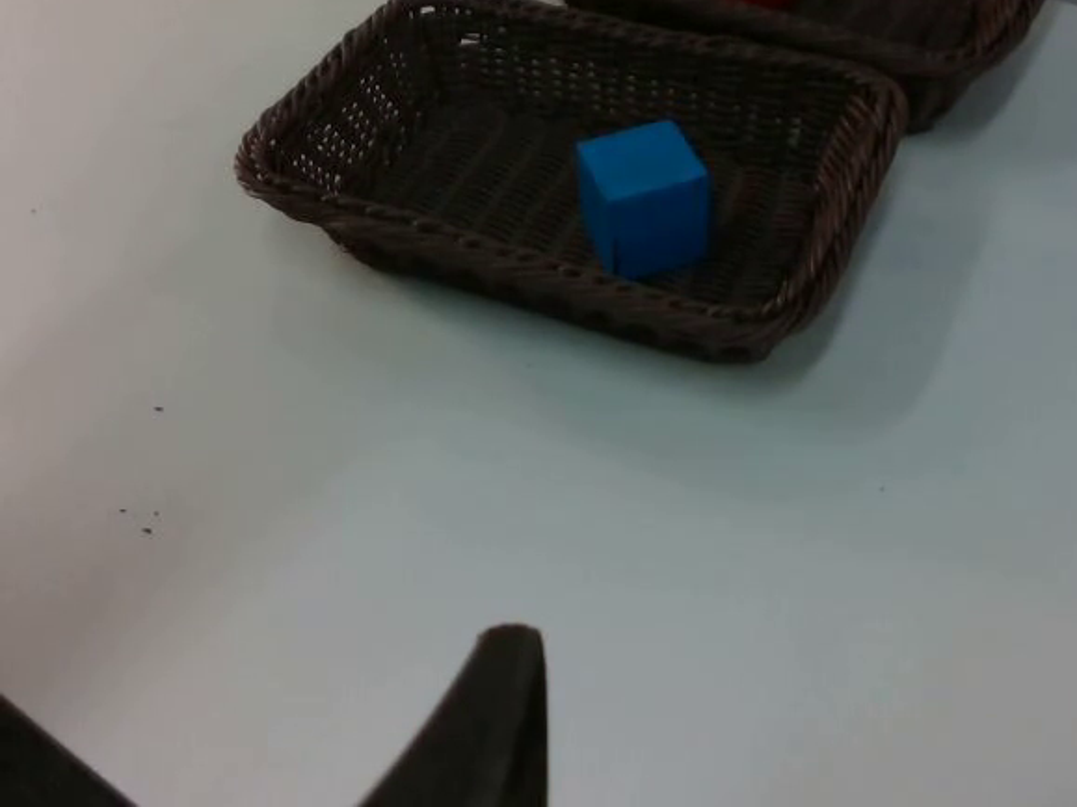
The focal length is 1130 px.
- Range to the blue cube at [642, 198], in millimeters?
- ~510 mm.
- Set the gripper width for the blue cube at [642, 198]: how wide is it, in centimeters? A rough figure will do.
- ~6 cm.
